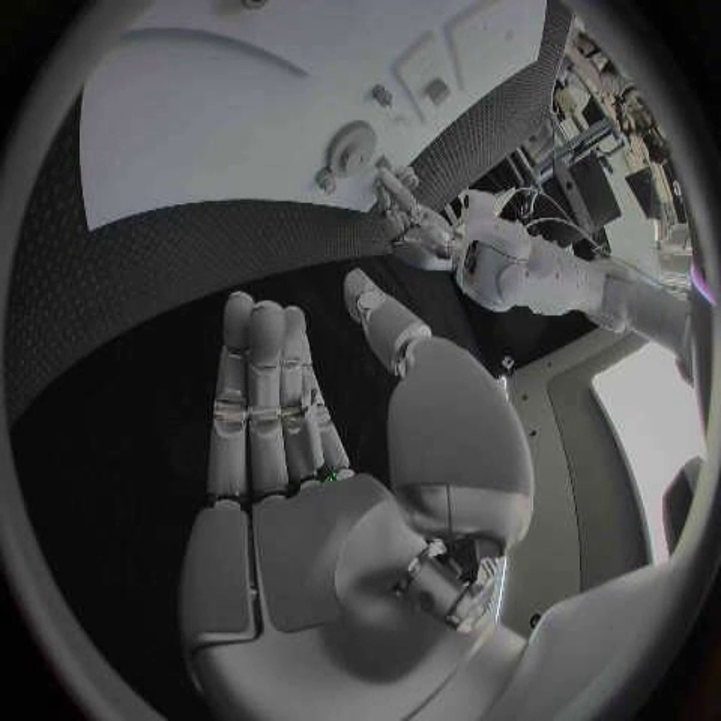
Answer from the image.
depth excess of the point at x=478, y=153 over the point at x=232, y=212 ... 17 centimetres
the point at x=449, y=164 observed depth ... 33 centimetres
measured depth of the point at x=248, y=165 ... 13 centimetres
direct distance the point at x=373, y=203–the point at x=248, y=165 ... 26 centimetres
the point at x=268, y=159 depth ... 14 centimetres
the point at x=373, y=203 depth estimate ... 33 centimetres
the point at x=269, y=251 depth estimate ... 27 centimetres
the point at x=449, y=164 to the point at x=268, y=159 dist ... 39 centimetres
